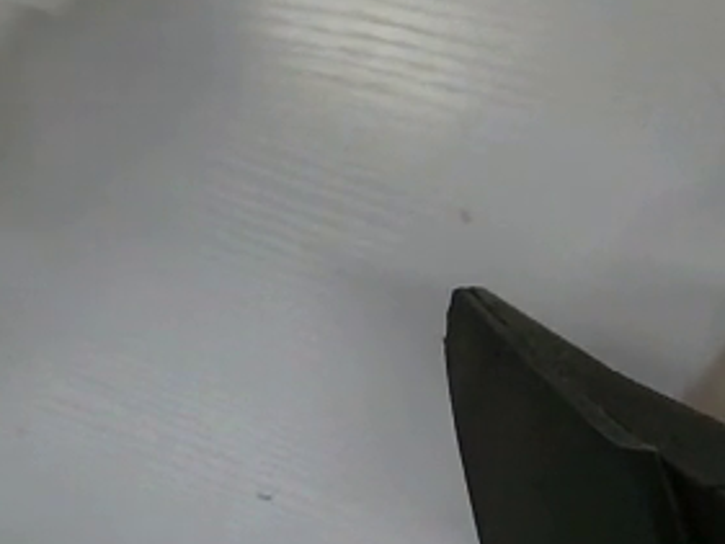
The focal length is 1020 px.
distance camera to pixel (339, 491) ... 31 cm
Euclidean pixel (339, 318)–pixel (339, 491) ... 5 cm
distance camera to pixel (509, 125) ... 28 cm
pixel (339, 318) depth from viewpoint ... 30 cm
